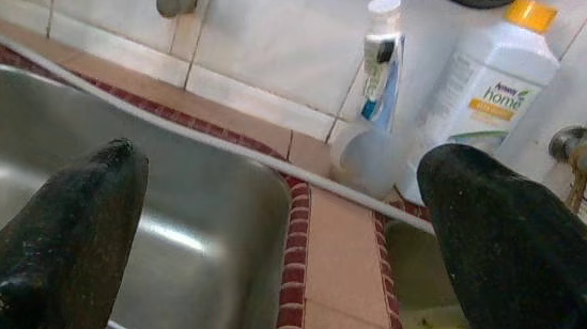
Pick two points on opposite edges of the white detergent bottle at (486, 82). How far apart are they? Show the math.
Actual size ≈ 22.9 cm
Edge pixels: (400, 192), (547, 6)
Size in pixels = √((547 − 400)² + (192 − 6)²) = 237 px
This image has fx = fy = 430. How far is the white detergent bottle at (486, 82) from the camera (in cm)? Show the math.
Distance = focal length × actual size / size in pixels = 430 × 22.9 / 237 = 41.5 cm
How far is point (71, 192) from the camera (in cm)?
7.1
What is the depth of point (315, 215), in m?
0.40
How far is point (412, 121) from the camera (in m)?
0.50
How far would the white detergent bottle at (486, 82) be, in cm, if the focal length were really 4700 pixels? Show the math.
Distance = focal length × actual size / size in pixels = 4700 × 22.9 / 237 = 454.1 cm
